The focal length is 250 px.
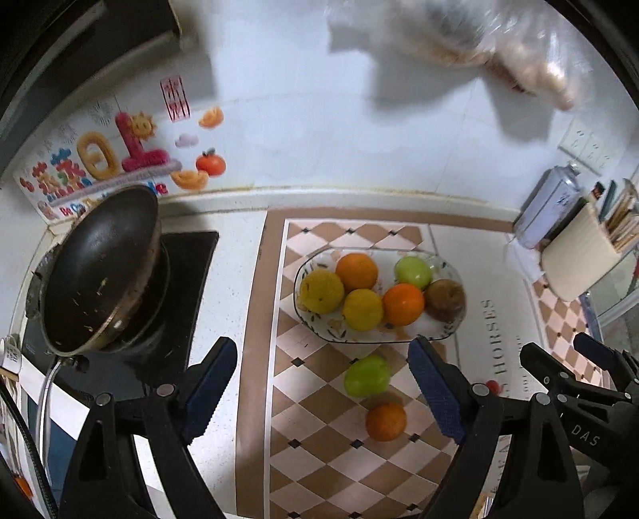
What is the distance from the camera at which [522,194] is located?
16.24 inches

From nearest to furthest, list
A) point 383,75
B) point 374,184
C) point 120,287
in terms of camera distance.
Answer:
point 383,75
point 120,287
point 374,184

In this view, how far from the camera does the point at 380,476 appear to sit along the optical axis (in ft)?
0.783

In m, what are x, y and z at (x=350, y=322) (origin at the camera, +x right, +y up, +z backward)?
(0.037, -0.067, -0.311)

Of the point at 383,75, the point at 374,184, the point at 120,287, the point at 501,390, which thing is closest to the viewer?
the point at 383,75

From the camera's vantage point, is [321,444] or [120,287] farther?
[120,287]

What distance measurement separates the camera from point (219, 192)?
45.1 centimetres

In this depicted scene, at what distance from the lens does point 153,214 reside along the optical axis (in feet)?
0.938

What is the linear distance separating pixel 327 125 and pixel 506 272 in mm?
450

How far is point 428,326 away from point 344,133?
1.090 feet

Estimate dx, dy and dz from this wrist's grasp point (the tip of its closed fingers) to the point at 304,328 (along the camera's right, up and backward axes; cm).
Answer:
(-2.4, -5.0, -22.5)

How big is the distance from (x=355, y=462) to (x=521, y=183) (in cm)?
62.1

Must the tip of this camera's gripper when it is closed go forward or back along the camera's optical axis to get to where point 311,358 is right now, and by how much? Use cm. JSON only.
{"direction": "forward", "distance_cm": 20.2}

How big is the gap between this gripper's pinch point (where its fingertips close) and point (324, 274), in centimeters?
20.2

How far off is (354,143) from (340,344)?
1.052ft

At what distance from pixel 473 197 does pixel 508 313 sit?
0.851 feet

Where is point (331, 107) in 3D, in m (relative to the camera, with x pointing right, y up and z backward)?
(0.015, 0.246, -0.310)

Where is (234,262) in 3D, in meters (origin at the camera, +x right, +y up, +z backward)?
(-0.153, 0.016, -0.415)

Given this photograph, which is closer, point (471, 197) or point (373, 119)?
point (373, 119)

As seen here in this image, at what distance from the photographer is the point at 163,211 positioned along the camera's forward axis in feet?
1.539

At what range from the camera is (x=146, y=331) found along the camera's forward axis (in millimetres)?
322

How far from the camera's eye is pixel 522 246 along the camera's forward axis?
17.22 inches

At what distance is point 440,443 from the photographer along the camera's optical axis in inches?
10.16

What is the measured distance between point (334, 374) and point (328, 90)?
1.334 ft

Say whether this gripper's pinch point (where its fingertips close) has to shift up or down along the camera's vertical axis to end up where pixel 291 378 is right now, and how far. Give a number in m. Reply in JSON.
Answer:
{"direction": "down", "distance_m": 0.114}

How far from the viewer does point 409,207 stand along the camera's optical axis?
472 millimetres

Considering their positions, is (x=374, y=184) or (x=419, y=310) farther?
(x=374, y=184)
